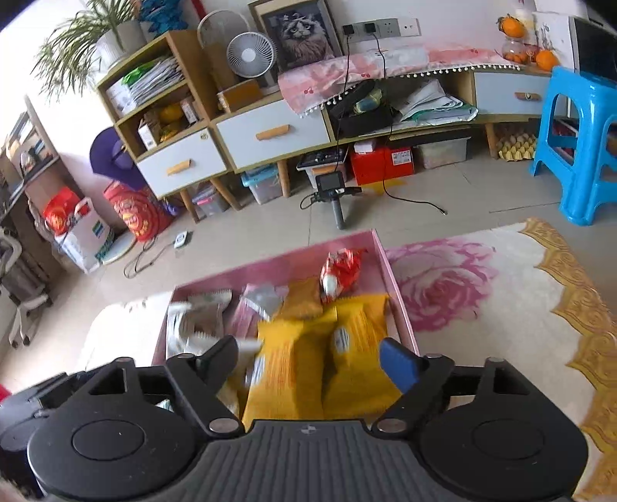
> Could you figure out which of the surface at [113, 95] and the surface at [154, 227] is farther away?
the surface at [154, 227]
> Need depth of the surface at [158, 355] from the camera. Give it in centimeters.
26.3 cm
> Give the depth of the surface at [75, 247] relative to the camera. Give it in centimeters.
120.0 cm
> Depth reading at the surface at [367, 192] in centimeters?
98.5 cm
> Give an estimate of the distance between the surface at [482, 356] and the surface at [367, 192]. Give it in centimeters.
86.0 cm
